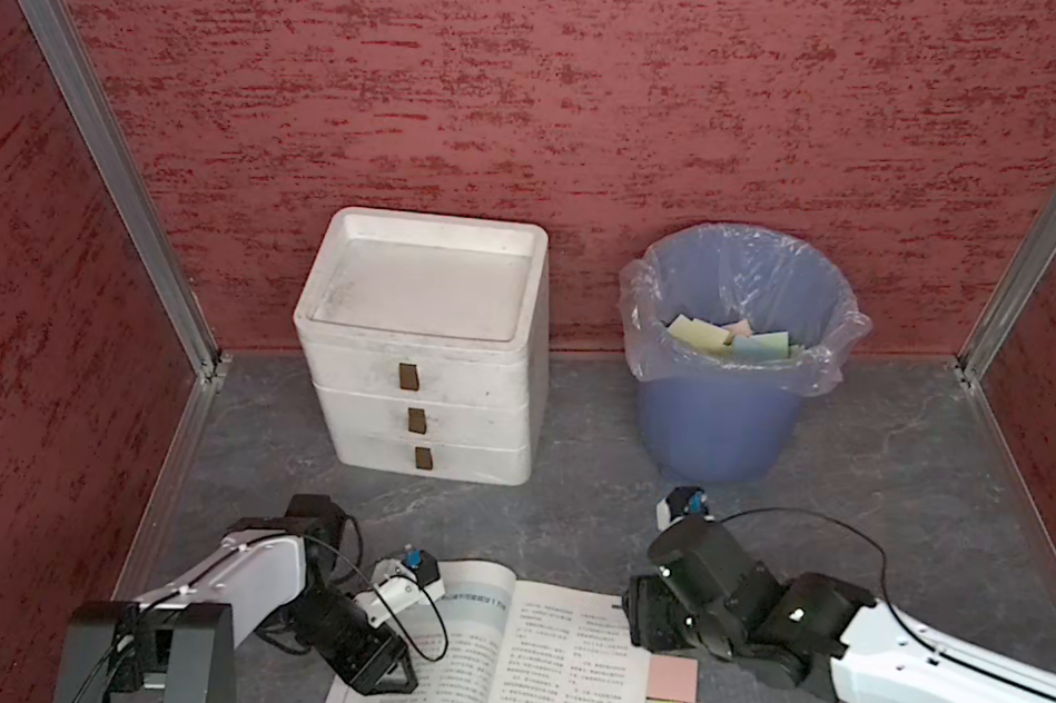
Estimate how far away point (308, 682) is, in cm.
91.2
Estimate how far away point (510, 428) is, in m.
1.00
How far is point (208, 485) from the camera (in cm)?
108.6
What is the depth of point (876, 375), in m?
1.22
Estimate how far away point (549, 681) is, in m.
0.90
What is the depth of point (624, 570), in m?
1.00
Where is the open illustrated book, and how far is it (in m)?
(529, 700), 0.885 m
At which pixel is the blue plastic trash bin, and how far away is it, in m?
(728, 366), 0.846 m
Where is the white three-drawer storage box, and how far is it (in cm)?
(430, 357), 91.1 cm
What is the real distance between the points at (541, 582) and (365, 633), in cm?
25.3
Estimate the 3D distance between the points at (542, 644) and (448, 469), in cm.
27.3
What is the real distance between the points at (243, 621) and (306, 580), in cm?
11.9
